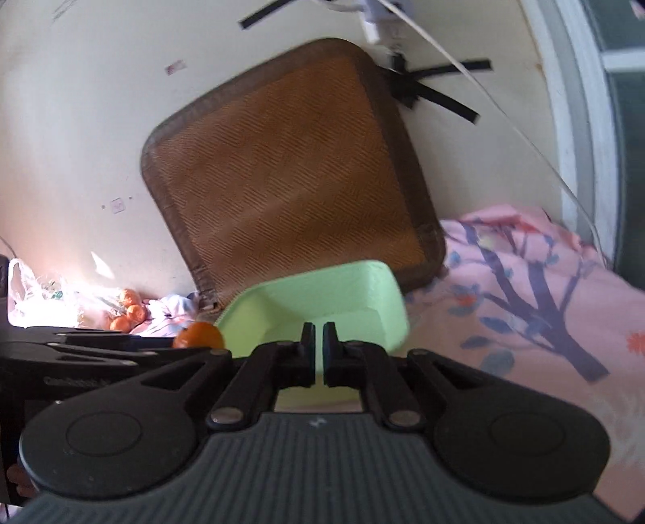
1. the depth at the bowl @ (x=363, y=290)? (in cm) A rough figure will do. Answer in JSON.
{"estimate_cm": 32}
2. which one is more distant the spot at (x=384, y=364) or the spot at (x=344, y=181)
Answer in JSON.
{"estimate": "spot at (x=344, y=181)"}
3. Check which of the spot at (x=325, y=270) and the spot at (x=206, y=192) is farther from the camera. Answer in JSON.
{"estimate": "spot at (x=206, y=192)"}
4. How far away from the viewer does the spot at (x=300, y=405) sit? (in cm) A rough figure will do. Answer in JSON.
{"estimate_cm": 21}
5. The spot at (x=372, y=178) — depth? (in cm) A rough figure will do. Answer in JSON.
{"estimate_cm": 36}
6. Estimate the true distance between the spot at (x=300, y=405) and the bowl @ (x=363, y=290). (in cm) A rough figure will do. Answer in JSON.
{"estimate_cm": 15}
